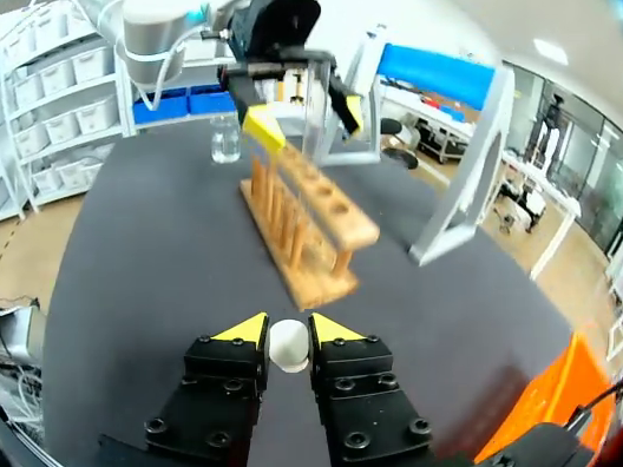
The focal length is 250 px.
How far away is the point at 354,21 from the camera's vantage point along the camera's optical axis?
1.974m

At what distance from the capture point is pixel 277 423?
15.4cm

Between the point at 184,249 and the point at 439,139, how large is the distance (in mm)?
3430

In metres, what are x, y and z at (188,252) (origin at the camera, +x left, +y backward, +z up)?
(0.149, -0.275, -0.025)

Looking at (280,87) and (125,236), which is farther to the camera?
(280,87)

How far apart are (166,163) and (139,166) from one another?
0.212 feet

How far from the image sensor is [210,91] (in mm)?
1752

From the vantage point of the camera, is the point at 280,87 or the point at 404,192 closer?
the point at 404,192

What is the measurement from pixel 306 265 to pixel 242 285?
72 millimetres

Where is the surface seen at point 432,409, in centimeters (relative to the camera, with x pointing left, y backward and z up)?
(-11.6, -16.8, -16.3)

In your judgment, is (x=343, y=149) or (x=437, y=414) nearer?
(x=437, y=414)

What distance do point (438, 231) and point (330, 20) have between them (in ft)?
8.910

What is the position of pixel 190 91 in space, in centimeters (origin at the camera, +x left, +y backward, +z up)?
(102.0, -170.6, 122.8)

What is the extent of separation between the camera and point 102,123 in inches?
47.03

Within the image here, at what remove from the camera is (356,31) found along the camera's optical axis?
6.757 ft

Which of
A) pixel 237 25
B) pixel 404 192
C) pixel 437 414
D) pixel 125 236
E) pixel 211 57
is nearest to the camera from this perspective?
pixel 437 414

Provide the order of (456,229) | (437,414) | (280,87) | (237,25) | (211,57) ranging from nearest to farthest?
(437,414) < (237,25) < (456,229) < (211,57) < (280,87)

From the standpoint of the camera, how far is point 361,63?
0.338m

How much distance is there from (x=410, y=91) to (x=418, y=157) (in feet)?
3.763

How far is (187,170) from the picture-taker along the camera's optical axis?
0.428 meters

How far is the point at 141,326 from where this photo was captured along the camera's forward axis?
19.2 centimetres

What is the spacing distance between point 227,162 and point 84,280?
1.140ft

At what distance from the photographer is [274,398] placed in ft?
0.563
